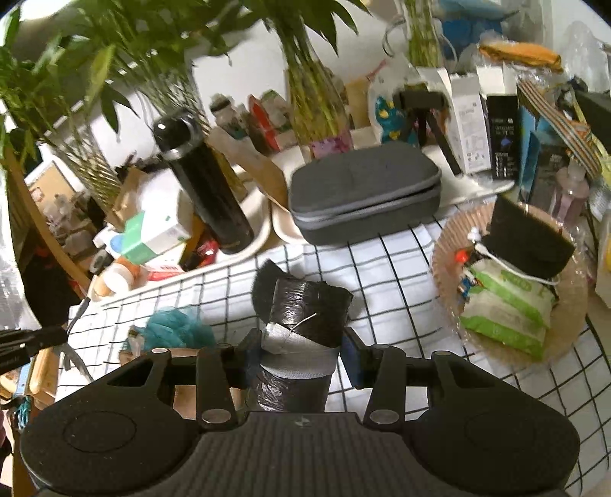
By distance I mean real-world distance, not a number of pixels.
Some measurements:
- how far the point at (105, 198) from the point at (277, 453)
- roughly 26.3 inches
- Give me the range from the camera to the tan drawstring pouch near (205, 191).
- I can't see the tan drawstring pouch here.
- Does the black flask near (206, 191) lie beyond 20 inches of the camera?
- no
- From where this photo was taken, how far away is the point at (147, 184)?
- roughly 22.2 inches
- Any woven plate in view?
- yes
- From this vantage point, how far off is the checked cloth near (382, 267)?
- roughly 14.4 inches
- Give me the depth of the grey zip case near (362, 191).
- roughly 13.6 inches
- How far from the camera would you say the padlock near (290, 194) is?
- I don't see the padlock anywhere in the frame.
